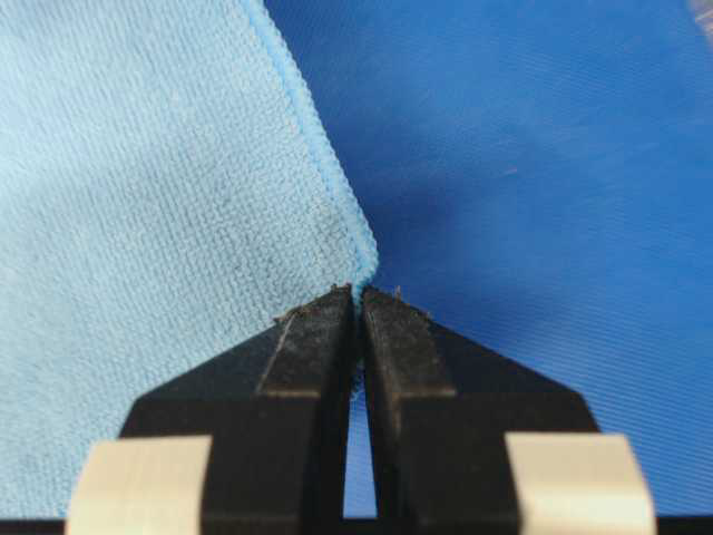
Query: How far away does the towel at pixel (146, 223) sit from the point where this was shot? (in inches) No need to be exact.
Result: 7 inches.
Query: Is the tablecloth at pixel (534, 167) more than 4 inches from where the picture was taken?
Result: Yep.
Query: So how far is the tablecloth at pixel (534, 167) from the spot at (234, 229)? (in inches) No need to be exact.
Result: 4 inches.
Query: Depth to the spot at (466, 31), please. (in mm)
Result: 219 millimetres.
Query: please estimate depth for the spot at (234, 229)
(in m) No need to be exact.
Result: 0.18 metres.
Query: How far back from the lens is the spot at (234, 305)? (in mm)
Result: 181 millimetres.
